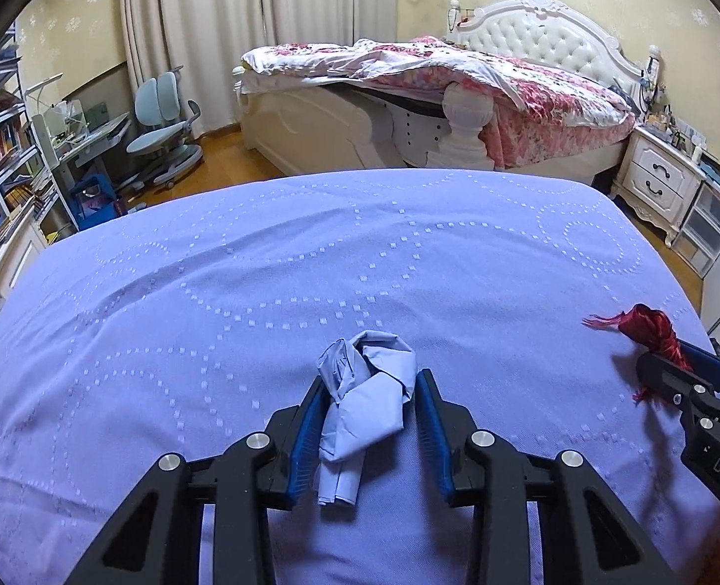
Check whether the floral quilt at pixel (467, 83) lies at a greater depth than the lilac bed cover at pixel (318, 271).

Yes.

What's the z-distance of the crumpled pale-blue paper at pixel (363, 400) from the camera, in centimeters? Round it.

10 cm.

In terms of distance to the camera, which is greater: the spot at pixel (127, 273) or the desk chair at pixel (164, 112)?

The desk chair at pixel (164, 112).

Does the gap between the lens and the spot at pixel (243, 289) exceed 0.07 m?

Yes.

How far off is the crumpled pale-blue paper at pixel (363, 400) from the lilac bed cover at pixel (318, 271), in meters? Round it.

0.10 m.

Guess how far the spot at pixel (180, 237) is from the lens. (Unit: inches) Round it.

8 in.

